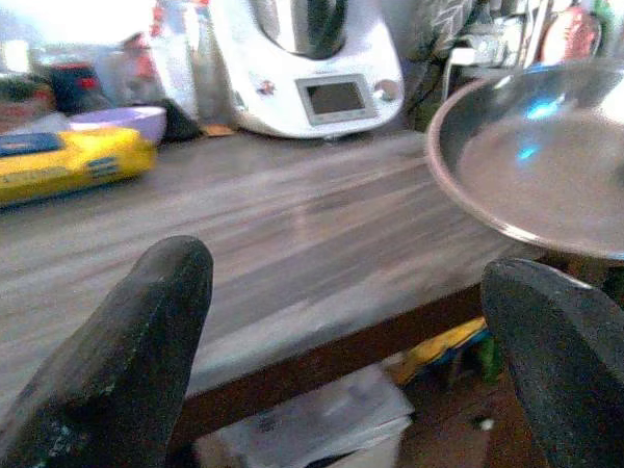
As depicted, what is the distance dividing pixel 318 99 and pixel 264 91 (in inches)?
3.22

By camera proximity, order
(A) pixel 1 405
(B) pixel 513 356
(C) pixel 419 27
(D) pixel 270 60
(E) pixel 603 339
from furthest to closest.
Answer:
1. (C) pixel 419 27
2. (D) pixel 270 60
3. (A) pixel 1 405
4. (B) pixel 513 356
5. (E) pixel 603 339

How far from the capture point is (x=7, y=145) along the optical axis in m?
0.457

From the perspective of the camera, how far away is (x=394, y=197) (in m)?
0.420

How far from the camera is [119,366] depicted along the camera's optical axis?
0.195ft

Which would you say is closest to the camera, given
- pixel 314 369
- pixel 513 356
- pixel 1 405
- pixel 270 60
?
pixel 513 356

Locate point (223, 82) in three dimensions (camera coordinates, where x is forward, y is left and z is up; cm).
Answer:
(75.4, 15.9, 27.0)

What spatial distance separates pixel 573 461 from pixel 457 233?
0.916ft

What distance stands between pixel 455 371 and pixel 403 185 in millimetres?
723

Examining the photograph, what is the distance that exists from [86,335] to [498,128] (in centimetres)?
30.6

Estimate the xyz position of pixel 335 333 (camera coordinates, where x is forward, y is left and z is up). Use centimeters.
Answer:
(24.5, -1.4, -5.8)

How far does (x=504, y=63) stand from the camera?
2.528ft

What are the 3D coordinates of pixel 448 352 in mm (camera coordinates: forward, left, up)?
(832, -273, -237)

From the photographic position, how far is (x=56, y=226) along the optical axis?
1.307ft

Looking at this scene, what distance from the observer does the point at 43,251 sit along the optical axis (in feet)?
1.154

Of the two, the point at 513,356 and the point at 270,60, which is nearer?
the point at 513,356

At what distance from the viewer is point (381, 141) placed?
2.064 ft

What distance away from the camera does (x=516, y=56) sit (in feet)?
2.436

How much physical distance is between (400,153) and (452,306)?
0.328 m

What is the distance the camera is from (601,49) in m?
0.799

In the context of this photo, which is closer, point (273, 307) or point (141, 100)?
point (273, 307)

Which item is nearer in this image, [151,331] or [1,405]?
[151,331]

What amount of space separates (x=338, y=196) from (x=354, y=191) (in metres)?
0.021
